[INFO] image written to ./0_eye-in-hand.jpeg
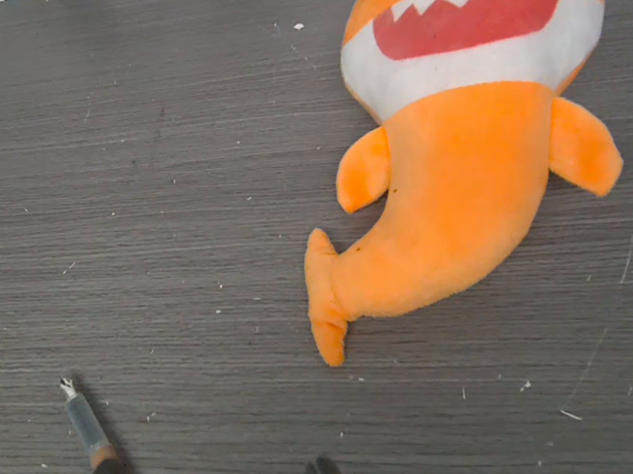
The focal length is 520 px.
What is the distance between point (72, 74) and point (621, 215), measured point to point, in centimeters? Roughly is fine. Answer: ~39 cm
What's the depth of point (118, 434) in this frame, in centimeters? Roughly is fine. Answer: ~24 cm
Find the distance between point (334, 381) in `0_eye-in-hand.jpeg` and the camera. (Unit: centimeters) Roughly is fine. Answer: ~25 cm
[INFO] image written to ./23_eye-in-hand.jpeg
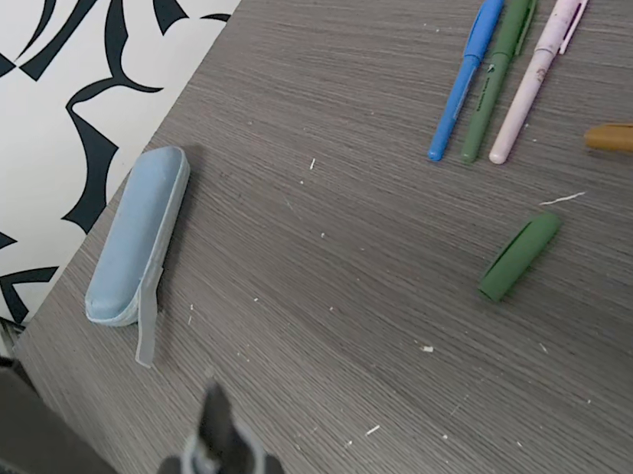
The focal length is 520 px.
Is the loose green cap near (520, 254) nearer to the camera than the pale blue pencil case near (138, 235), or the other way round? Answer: The loose green cap
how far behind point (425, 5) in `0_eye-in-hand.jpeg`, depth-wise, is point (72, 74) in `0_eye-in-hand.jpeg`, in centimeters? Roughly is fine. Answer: ~14 cm
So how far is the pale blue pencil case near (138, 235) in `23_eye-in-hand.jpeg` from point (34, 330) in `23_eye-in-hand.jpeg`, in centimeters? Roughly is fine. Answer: ~20 cm
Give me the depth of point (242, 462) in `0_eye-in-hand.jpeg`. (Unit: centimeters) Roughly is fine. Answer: ~24 cm
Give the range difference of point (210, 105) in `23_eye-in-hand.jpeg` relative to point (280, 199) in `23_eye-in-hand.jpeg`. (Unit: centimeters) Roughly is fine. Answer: ~11 cm
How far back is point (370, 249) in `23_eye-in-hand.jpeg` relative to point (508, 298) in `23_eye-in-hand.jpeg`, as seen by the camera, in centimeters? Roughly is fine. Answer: ~6 cm
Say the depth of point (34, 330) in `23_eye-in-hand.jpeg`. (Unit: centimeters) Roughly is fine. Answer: ~55 cm
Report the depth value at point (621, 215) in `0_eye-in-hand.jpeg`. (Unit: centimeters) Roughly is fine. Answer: ~30 cm
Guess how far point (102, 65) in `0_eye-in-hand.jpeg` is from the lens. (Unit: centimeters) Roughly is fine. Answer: ~40 cm
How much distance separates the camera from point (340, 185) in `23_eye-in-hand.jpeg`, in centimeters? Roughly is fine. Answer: ~43 cm
